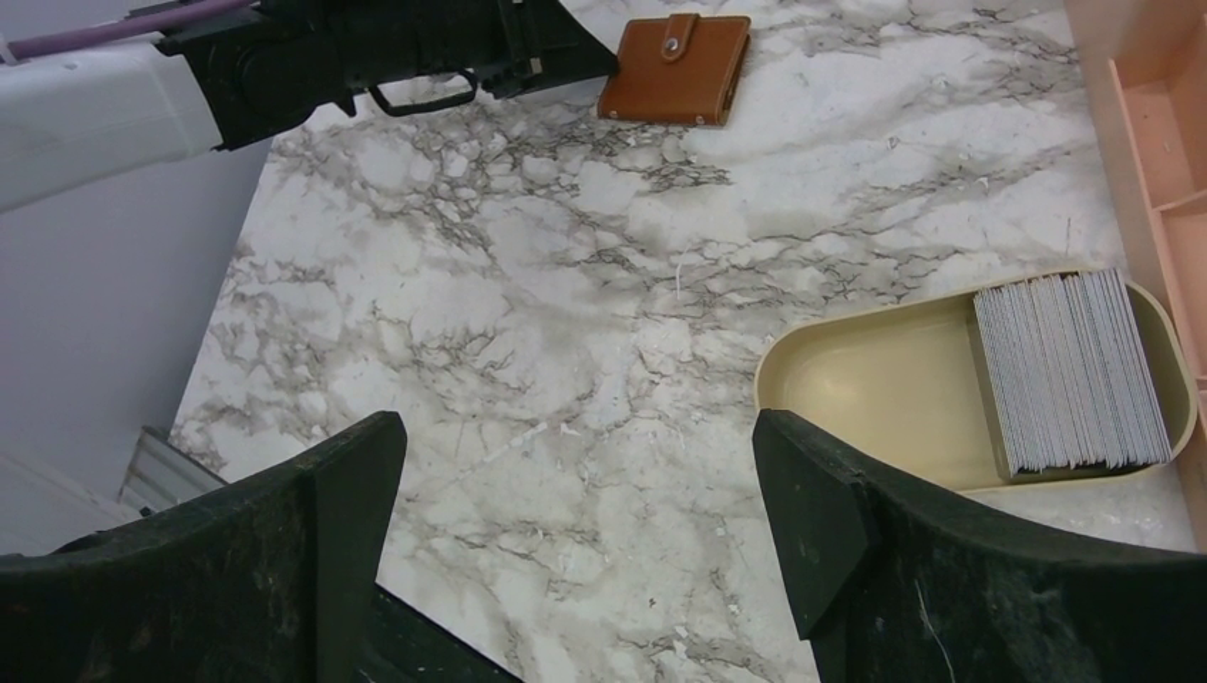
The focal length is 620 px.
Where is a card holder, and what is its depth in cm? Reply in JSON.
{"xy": [676, 67], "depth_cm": 44.9}
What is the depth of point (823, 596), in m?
0.107
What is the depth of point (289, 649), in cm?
9.3
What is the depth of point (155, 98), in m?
0.293
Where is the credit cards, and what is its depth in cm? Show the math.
Location: (1068, 373)
Edges: (1055, 273), (1089, 465)
Span in pixels = sqrt((1089 - 1055)**2 + (465 - 273)**2) = 195 px
Real span ~ 8.6 cm
Depth = focal length * real span / span in pixels = 620 * 8.6 / 195 = 27.3 cm
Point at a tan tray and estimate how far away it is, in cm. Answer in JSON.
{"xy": [868, 384], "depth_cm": 36.0}
